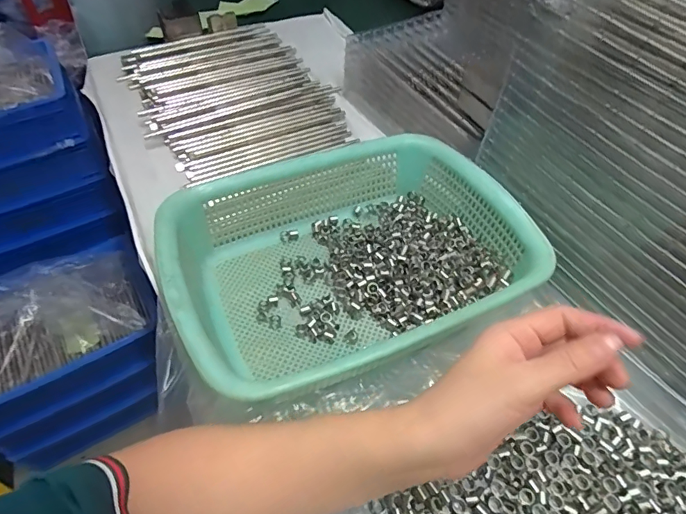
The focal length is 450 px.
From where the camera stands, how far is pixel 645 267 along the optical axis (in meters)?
0.32

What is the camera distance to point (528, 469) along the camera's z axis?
31.9 cm

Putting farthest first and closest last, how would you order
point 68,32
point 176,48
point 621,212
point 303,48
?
point 68,32
point 303,48
point 176,48
point 621,212

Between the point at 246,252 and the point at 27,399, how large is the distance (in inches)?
26.69

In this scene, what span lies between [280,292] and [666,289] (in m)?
0.30

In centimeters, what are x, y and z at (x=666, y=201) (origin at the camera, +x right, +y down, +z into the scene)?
(21.1, -3.6, 29.2)

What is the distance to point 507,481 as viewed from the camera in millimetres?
315

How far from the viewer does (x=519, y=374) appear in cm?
23.6

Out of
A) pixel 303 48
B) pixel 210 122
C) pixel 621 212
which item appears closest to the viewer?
pixel 621 212

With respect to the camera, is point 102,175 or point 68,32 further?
point 68,32

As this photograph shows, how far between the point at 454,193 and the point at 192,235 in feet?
0.86

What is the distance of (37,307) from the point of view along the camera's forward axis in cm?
91.4

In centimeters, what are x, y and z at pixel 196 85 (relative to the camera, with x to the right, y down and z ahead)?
(-20.6, -24.0, 62.8)

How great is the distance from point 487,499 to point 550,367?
0.13 m

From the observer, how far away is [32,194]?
1.00m

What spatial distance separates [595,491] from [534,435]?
0.05 metres

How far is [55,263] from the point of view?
3.189 feet

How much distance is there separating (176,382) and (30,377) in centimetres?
67.6

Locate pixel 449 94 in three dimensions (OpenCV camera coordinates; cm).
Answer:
(12.2, -18.6, 51.3)

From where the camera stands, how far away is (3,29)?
0.95 m

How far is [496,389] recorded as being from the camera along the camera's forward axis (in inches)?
9.28

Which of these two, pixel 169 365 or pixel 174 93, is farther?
pixel 174 93

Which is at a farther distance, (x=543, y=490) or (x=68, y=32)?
(x=68, y=32)
